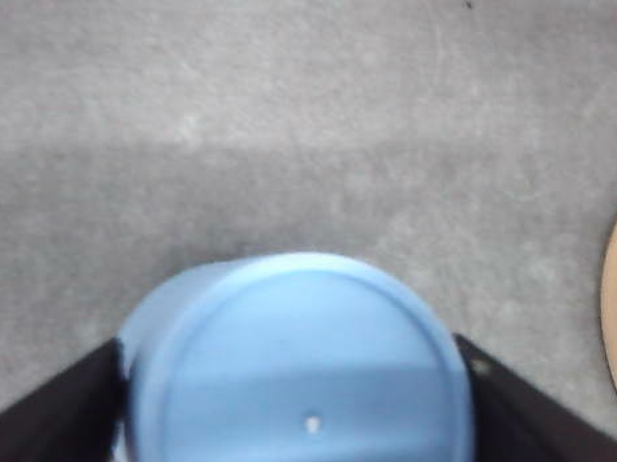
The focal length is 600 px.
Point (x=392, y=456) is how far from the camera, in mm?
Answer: 101 mm
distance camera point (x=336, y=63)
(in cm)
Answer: 23.7 cm
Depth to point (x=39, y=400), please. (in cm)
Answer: 9.8 cm
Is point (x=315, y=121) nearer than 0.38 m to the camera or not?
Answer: yes
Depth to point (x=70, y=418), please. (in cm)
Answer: 9.4 cm
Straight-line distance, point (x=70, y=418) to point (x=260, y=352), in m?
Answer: 0.031 m
